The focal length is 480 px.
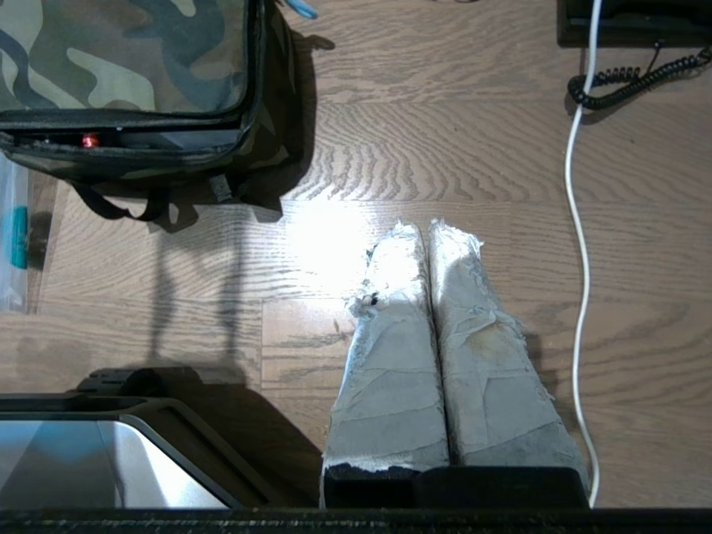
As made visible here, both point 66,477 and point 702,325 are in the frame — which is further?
point 702,325

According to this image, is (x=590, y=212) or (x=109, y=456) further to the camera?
(x=590, y=212)

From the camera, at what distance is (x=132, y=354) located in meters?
0.671

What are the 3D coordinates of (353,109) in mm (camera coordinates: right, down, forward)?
(-3, -219, 664)

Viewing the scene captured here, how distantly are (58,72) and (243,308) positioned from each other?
339 millimetres

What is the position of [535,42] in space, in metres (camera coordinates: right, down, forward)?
(0.249, -0.311, 0.644)

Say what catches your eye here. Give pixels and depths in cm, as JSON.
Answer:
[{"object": "bag", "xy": [103, 56], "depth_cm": 50.3}]

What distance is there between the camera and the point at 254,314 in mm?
659

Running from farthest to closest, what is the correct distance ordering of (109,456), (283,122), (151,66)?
(283,122), (151,66), (109,456)

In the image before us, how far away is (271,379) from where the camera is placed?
65.3 centimetres

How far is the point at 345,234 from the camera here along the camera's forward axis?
0.655 meters

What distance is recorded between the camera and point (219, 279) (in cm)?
66.6

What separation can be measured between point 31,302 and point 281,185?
0.384 m

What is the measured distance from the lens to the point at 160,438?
15.68 inches

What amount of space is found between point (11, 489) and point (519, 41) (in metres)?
0.750

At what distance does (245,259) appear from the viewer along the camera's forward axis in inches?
26.15

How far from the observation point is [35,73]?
1.700ft

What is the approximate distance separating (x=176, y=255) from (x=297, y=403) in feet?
0.860
